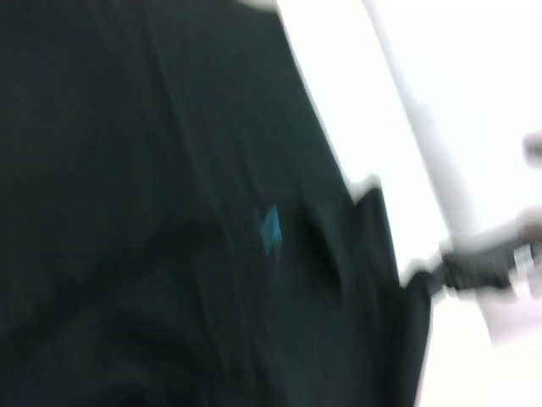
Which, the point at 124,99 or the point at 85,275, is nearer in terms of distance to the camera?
the point at 85,275

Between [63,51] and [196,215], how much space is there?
0.126 m

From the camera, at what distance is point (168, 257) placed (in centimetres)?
30.7

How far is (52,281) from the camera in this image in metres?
0.240

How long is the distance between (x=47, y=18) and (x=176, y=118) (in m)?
0.101

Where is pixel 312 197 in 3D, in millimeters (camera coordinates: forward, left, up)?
(487, -45, 8)

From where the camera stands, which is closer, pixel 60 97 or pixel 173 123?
pixel 60 97

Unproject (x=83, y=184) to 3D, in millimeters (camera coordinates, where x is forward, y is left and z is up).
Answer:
(275, 96, 12)

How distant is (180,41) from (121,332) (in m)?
0.241

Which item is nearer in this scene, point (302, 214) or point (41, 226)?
point (41, 226)

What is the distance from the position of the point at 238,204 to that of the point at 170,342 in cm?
13.2

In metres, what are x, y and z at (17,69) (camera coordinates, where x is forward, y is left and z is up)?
(0.267, 0.127, 0.070)

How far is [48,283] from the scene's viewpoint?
238 mm

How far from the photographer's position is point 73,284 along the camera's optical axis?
24.9 cm

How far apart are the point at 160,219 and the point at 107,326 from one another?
78mm

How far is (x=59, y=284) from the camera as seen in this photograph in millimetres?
242

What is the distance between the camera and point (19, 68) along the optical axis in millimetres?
269

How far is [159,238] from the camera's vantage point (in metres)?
0.308

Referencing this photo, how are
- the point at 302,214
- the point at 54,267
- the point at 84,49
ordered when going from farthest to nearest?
1. the point at 302,214
2. the point at 84,49
3. the point at 54,267

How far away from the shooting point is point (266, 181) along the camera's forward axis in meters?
0.434

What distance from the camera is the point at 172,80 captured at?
1.241ft

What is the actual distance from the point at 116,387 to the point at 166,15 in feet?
0.919

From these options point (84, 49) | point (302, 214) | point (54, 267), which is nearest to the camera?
point (54, 267)
